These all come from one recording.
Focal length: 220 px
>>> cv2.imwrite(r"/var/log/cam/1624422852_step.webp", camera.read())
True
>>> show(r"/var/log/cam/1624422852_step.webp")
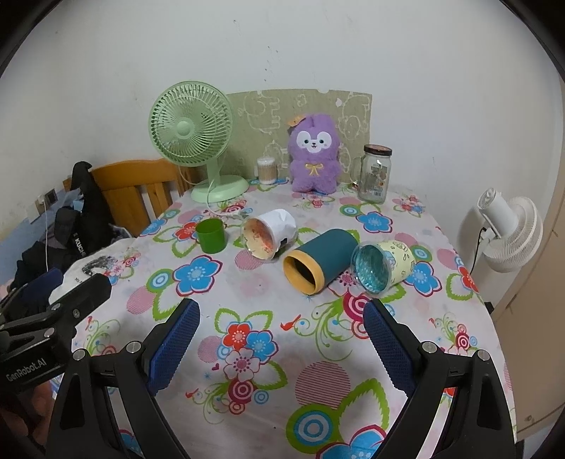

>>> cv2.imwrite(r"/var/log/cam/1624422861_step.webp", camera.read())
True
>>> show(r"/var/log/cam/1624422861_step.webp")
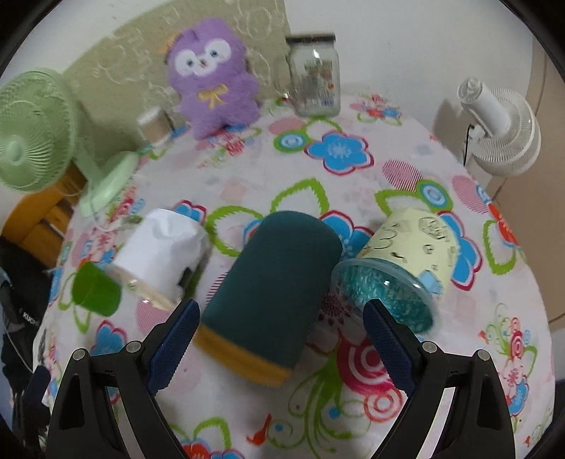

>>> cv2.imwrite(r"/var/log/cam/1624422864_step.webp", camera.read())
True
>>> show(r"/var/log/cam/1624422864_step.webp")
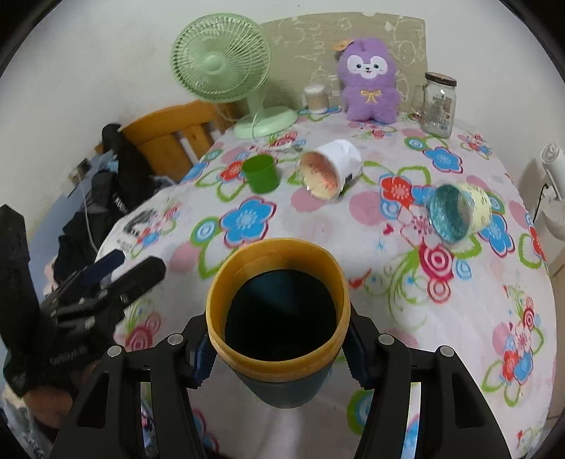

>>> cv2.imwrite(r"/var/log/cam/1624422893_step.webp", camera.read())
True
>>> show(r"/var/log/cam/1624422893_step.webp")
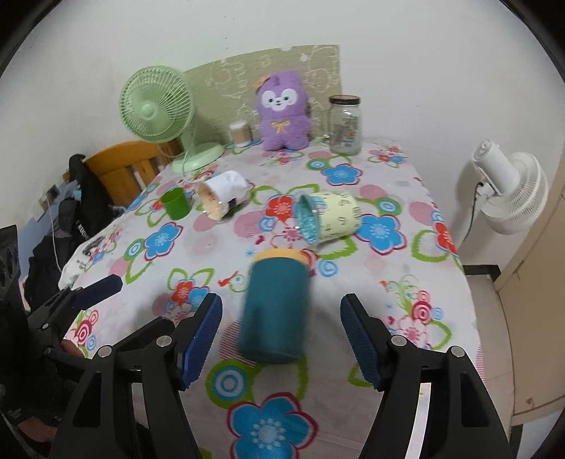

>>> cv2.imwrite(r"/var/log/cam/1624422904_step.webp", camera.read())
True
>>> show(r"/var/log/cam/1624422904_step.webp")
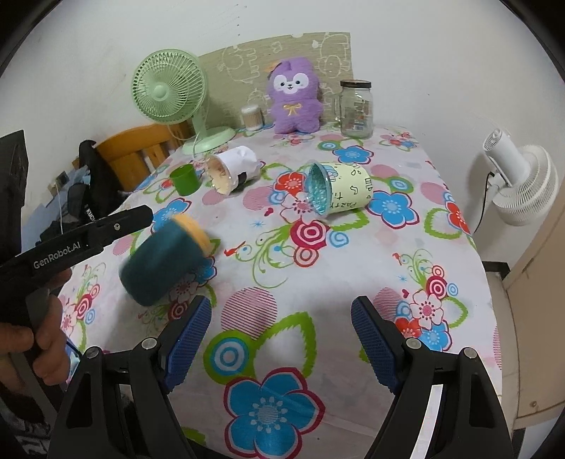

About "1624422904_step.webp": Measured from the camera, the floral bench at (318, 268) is 9.2 inches away.
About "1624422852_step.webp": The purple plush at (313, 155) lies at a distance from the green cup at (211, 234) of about 13.1 inches.
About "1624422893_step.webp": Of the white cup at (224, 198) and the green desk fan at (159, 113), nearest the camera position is the white cup.
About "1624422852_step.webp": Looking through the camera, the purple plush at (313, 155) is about 20.5 inches away.
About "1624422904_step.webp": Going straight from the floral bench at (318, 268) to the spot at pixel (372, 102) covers 16.3 inches.
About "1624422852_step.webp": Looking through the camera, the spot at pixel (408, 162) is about 22.4 inches away.
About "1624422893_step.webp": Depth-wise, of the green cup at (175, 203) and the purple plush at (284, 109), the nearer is the green cup.
